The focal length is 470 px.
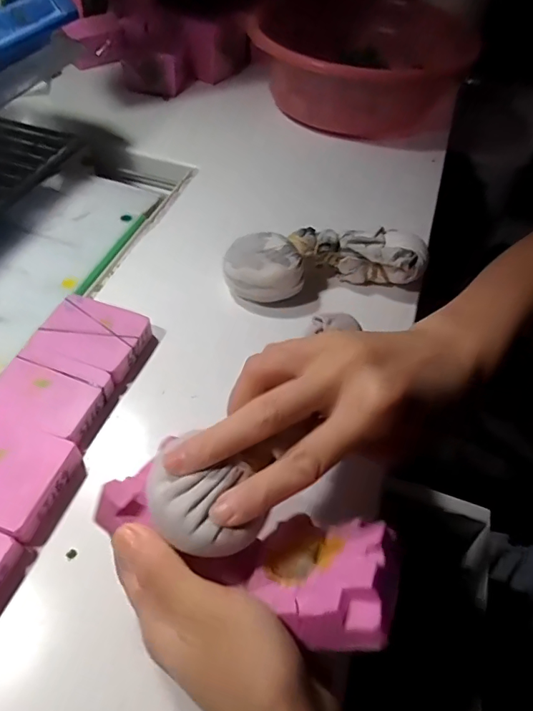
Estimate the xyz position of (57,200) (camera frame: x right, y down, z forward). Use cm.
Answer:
(-20.1, -14.9, 45.0)

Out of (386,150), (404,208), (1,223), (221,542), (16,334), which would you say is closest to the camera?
(221,542)

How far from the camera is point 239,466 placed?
20.7 cm

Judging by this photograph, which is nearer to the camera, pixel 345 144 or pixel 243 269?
pixel 243 269

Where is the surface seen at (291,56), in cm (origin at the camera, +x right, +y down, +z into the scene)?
(2.6, -30.9, 48.7)

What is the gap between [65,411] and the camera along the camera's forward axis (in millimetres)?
301

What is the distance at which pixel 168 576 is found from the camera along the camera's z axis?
19.0 centimetres

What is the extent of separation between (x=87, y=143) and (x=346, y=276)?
351 millimetres

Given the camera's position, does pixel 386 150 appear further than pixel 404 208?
No

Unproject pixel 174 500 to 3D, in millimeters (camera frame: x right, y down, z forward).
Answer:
(-39, 61, 200)

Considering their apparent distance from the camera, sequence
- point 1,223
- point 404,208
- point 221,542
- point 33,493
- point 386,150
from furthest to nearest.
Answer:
point 404,208, point 386,150, point 1,223, point 33,493, point 221,542

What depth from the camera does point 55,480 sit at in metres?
0.28

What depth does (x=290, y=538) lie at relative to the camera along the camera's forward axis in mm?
227

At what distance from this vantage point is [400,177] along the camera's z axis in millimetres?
591

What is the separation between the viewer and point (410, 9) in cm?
59.2

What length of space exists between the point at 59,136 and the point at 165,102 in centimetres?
15.9

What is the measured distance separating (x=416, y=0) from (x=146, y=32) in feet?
1.15

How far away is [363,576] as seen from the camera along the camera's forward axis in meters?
0.18

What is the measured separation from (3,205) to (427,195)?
47.9 centimetres

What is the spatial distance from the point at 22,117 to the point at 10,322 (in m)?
0.39

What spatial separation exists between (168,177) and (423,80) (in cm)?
28.8

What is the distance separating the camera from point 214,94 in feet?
2.03
